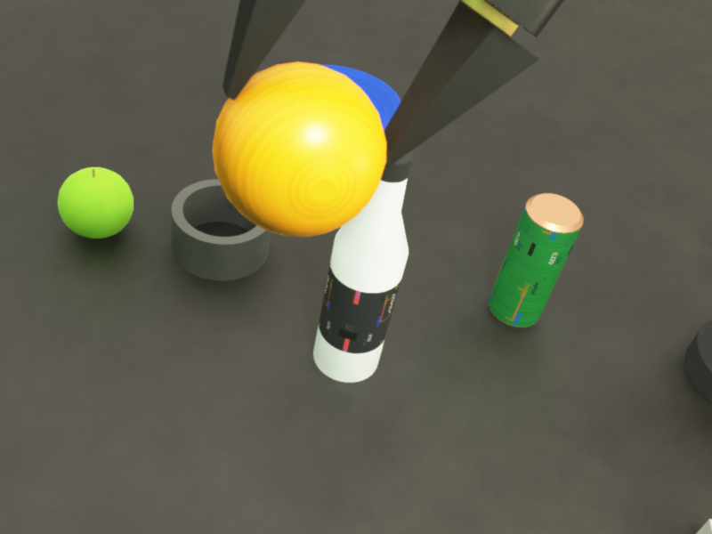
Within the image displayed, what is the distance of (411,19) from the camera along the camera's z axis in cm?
124.4

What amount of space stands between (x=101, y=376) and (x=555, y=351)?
1.380ft

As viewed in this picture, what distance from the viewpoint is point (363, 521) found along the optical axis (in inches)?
24.63

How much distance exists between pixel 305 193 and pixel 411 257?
0.545 metres

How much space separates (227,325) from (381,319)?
6.23 inches

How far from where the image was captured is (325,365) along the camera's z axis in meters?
0.716

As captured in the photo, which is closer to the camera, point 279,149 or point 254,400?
point 279,149

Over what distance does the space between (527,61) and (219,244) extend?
0.462 m

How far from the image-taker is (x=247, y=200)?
0.320 metres

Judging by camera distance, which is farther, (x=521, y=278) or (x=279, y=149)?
(x=521, y=278)

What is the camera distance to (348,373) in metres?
0.711

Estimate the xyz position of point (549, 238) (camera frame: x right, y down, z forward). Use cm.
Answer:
(17.1, -2.5, 71.8)

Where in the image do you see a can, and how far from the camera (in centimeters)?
(535, 259), 73.7 centimeters

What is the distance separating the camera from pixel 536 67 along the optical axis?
1.196 meters

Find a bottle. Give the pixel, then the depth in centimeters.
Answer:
(364, 282), 63.4 centimeters

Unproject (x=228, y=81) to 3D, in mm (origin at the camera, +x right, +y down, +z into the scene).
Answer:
(-50, -72, 316)

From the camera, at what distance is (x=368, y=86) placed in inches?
41.43

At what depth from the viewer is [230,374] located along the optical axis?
2.318 ft

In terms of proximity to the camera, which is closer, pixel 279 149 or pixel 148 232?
pixel 279 149
